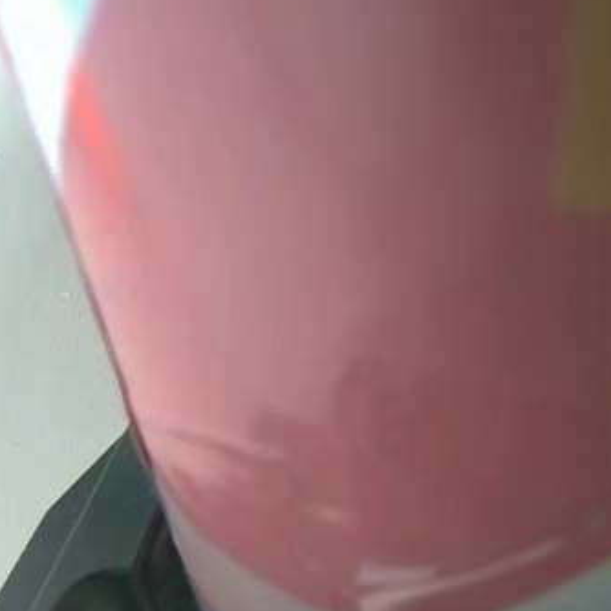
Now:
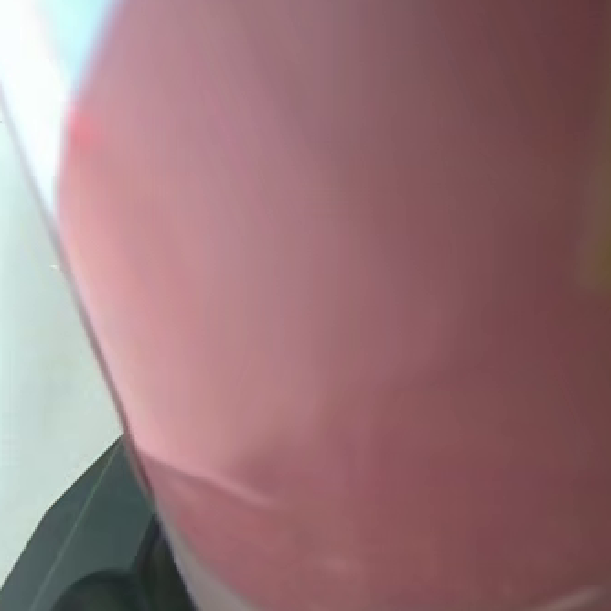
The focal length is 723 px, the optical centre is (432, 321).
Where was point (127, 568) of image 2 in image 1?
on the gripper
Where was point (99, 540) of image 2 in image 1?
on the gripper
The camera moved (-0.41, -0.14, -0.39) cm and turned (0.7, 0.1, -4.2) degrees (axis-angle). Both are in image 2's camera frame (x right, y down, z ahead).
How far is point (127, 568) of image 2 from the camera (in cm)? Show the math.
Same point in image 1: it moves with the camera, so can't triangulate
Depth ≈ 6.3 cm
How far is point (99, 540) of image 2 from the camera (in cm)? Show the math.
Same point in image 1: it moves with the camera, so can't triangulate
Depth ≈ 6.4 cm
